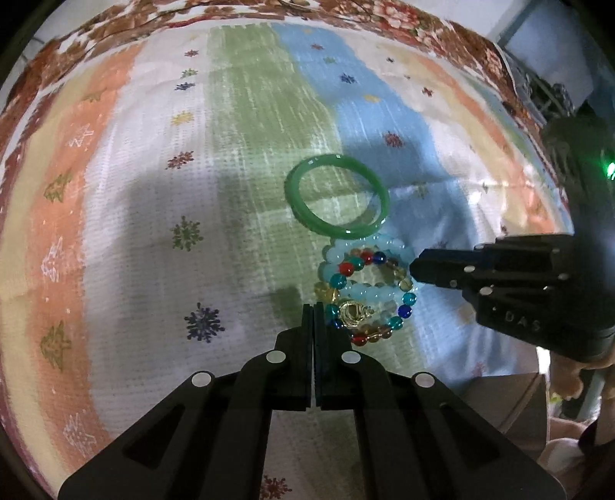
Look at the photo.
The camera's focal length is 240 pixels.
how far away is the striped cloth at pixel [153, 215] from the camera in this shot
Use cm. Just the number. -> 13.0
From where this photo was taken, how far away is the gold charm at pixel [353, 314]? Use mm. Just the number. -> 145
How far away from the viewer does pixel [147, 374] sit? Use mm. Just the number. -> 99
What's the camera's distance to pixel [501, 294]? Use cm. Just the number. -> 8.4
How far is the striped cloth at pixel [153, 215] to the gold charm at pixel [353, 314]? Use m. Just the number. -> 0.147
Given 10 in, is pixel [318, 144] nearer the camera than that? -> Yes.
